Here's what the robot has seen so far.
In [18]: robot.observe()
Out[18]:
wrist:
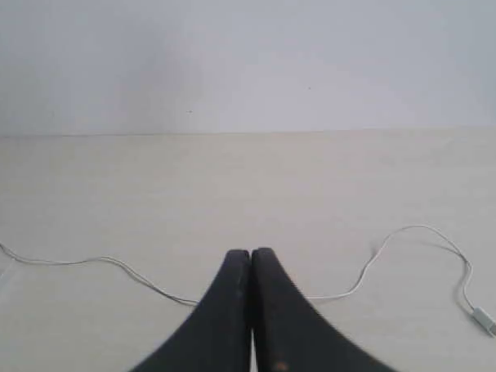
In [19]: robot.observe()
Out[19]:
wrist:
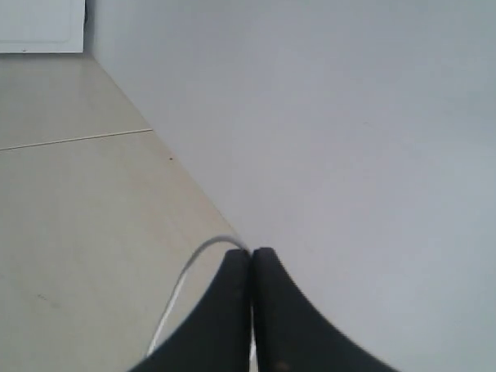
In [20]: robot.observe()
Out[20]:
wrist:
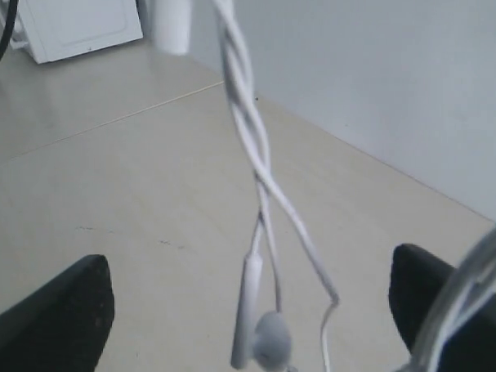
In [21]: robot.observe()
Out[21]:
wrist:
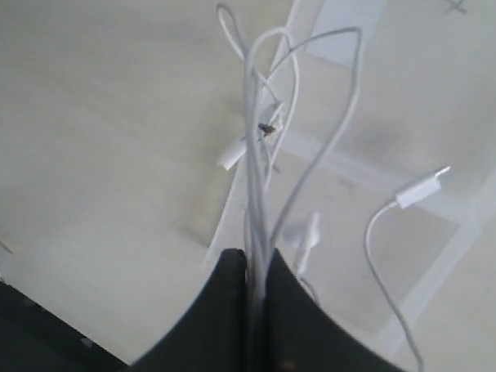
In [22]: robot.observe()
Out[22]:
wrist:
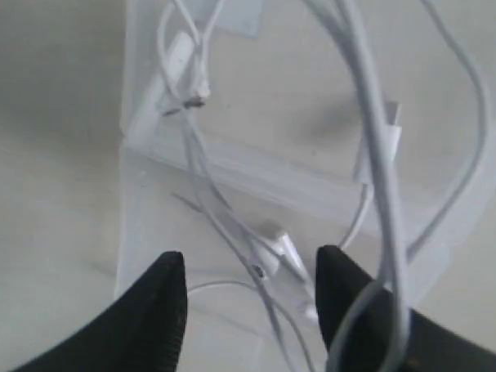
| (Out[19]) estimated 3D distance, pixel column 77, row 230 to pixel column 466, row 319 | 24.0 inches |
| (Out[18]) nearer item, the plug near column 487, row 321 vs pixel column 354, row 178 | the plug near column 487, row 321 |
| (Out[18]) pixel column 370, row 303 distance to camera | 14.8 inches |
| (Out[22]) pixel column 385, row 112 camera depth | 4.9 inches |
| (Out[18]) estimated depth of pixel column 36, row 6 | 24.1 inches |
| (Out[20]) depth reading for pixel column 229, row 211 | 23.1 inches |
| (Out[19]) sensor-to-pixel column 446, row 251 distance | 18.5 inches |
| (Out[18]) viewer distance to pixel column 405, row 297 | 15.1 inches |
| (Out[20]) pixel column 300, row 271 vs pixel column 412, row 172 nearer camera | pixel column 300, row 271 |
